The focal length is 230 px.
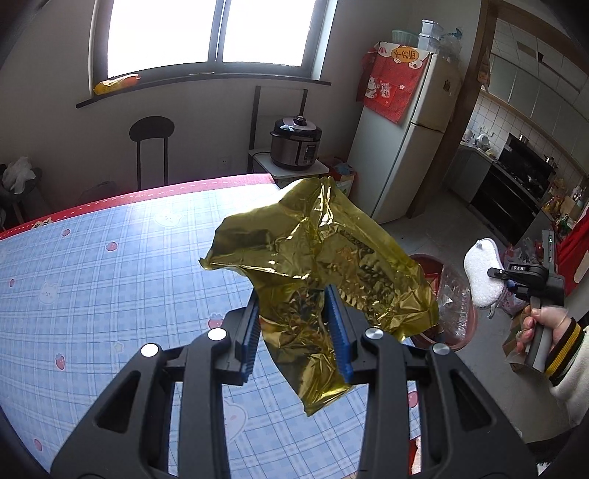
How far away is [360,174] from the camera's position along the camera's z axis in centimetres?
164.8

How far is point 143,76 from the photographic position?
31.04 inches

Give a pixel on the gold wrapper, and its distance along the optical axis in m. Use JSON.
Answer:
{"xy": [316, 258], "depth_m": 0.114}

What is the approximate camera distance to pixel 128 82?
2.273 ft

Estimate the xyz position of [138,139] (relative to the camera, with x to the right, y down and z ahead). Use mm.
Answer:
(-748, -467, 828)

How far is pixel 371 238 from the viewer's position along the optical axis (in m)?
0.12

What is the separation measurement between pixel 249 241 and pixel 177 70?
135.7 cm

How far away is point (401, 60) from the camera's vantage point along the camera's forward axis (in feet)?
3.27

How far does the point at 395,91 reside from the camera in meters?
1.13

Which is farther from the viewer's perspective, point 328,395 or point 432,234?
point 432,234

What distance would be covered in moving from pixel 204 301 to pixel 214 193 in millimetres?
274

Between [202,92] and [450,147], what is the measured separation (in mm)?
1853

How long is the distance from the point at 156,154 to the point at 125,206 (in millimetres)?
839

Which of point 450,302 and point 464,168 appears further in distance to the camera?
point 464,168

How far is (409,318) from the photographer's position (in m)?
0.12

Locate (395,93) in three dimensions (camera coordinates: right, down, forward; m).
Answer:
(0.638, -0.914, 1.137)

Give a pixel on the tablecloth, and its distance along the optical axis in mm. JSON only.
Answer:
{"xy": [110, 279], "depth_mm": 291}

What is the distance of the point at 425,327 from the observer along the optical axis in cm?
12.2

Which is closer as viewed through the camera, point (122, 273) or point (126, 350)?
point (126, 350)
